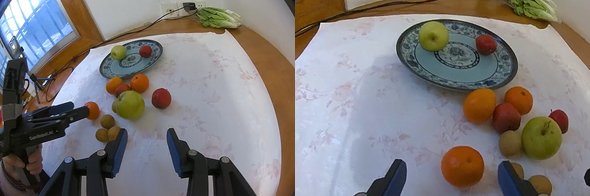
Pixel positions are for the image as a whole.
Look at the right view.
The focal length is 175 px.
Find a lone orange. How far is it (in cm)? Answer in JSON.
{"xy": [462, 166], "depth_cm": 12.7}
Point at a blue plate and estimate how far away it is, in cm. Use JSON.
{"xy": [495, 77], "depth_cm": 22.3}
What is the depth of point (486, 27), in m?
0.32
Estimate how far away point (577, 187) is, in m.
0.16
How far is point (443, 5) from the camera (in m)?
0.38
